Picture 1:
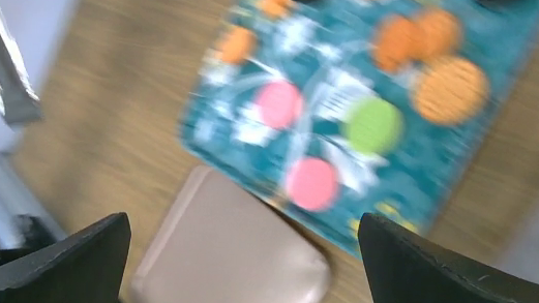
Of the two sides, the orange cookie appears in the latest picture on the right.
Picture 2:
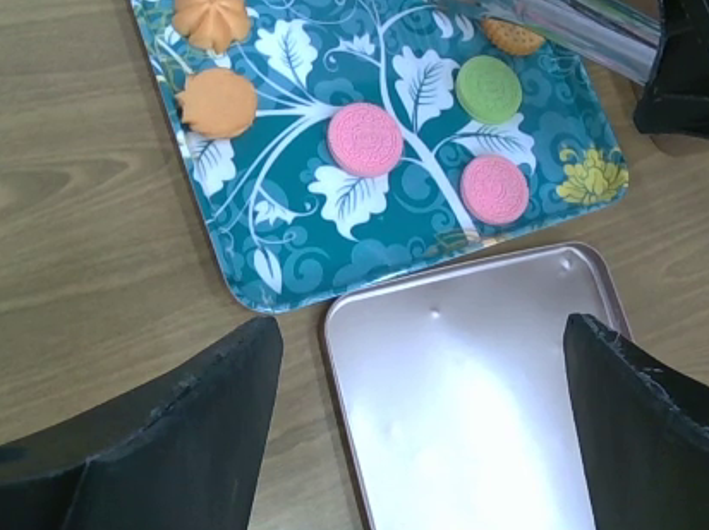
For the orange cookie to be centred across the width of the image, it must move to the right.
